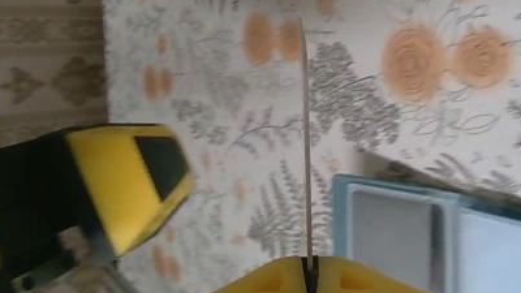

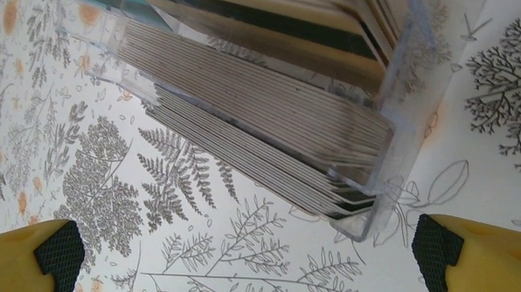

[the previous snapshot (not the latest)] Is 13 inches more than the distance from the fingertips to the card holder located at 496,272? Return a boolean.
True

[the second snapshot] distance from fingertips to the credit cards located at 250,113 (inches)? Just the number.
1.3

